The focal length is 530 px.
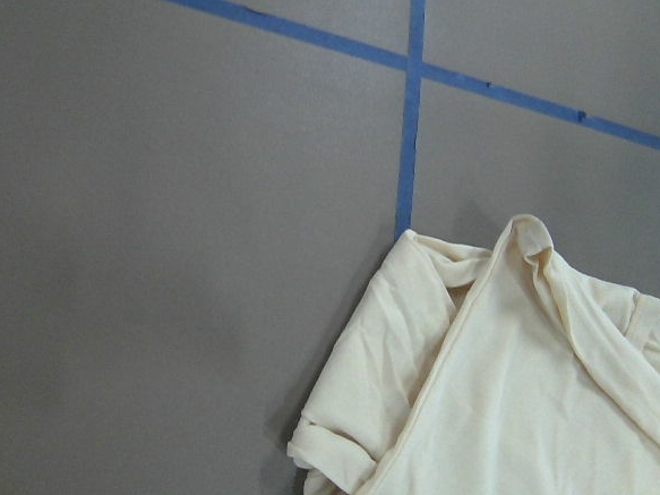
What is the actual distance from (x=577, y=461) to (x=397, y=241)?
17.4 centimetres

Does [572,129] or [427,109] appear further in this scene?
[572,129]

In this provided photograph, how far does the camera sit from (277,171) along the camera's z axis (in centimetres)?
26.4

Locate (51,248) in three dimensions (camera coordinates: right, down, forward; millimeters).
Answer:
(-117, 0, 220)

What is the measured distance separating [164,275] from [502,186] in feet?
0.65

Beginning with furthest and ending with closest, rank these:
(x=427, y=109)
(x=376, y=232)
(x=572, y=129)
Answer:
(x=572, y=129) → (x=427, y=109) → (x=376, y=232)

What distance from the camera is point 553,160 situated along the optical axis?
33.0cm

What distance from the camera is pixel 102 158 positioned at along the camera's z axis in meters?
0.23

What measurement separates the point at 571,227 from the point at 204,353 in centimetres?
23.3

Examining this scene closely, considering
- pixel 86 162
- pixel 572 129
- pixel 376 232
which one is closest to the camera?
pixel 86 162

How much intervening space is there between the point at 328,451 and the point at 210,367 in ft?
0.21

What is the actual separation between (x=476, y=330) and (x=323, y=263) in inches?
3.64

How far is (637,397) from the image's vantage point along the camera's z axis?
1.073ft

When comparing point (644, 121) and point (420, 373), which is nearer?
point (420, 373)

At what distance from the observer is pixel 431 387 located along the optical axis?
0.26 m

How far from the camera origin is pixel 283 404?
248 millimetres

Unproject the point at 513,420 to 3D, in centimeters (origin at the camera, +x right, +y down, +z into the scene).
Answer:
(10.3, 9.7, 29.5)

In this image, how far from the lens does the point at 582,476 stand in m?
0.31

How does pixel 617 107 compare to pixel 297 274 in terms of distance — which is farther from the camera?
pixel 617 107

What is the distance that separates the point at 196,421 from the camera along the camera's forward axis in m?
0.23

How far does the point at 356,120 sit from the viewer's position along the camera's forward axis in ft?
0.93

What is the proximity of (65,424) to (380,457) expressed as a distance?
0.452ft

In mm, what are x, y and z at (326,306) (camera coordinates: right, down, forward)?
(-2, 30, 264)
